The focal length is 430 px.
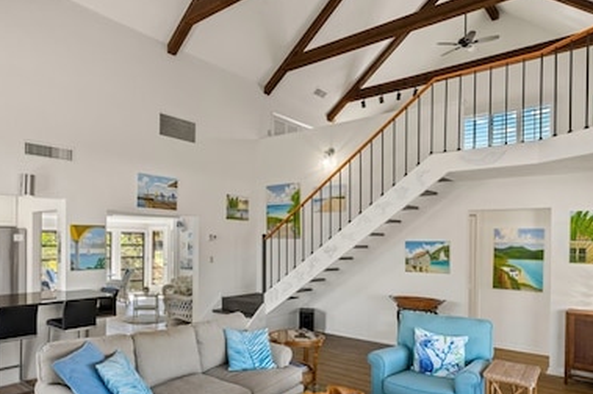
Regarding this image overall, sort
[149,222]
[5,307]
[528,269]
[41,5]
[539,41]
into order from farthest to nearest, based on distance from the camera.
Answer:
[149,222] > [539,41] > [528,269] > [41,5] > [5,307]

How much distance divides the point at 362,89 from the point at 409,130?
310cm

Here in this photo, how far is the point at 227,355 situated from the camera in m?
3.91

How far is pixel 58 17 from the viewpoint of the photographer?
6079mm

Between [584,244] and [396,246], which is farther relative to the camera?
[396,246]

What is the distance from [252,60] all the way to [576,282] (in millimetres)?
6518

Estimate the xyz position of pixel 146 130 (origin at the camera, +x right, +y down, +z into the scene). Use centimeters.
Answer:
(-260, -112, 721)

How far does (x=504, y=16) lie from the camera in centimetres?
884

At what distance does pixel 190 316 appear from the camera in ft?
26.4

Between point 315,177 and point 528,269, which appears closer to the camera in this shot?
point 528,269

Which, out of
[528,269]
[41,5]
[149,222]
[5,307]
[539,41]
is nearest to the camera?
[5,307]

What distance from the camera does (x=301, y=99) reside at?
1015 cm

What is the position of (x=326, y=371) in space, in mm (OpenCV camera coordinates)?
(368, 2321, 5578)

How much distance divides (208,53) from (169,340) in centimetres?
619

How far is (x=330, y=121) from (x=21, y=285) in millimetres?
7747

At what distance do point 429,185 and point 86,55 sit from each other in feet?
17.4

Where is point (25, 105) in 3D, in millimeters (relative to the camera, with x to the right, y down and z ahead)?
(-3758, -1269, 5613)

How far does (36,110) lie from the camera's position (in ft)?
18.8

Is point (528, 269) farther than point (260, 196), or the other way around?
point (260, 196)

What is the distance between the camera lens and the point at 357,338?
300 inches

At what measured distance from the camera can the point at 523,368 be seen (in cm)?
379

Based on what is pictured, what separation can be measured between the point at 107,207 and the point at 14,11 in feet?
9.56

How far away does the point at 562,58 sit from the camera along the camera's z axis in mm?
7257
